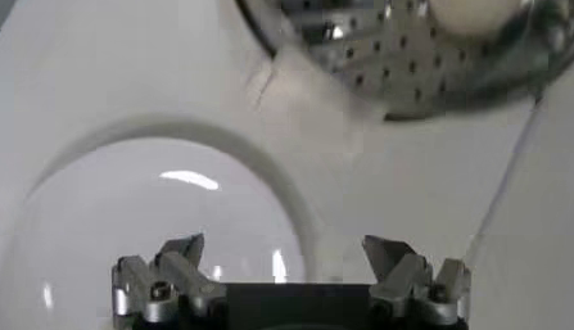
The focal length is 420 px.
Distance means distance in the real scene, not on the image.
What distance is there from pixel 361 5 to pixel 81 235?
35.4 centimetres

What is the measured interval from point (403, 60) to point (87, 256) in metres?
0.365

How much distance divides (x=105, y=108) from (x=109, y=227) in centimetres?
12.7

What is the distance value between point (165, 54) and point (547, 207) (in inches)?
20.32

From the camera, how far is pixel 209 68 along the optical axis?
1.503 ft

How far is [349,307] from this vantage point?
156 millimetres

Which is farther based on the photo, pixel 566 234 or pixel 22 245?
pixel 566 234

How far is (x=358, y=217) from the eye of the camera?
0.510m

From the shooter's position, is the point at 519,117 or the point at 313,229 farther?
the point at 519,117

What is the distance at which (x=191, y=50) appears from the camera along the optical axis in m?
0.452

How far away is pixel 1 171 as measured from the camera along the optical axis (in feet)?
1.361

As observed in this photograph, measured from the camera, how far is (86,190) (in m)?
0.423

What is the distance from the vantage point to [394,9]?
1.133 feet

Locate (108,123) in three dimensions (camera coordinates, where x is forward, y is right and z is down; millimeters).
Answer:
(437, -191, -44)

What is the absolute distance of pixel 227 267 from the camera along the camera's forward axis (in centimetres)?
47.0

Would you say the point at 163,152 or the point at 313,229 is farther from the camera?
the point at 313,229

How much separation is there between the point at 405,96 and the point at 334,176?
0.170 m

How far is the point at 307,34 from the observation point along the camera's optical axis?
0.332 m

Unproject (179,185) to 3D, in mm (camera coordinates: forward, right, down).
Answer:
(447, -116, 22)

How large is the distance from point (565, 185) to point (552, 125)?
0.266 feet

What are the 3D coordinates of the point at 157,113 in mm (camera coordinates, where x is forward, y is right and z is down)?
(448, -141, -56)

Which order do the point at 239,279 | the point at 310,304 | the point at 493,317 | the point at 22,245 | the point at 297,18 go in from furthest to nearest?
the point at 493,317
the point at 239,279
the point at 22,245
the point at 297,18
the point at 310,304

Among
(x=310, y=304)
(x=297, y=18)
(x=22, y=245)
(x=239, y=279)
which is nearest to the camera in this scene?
(x=310, y=304)
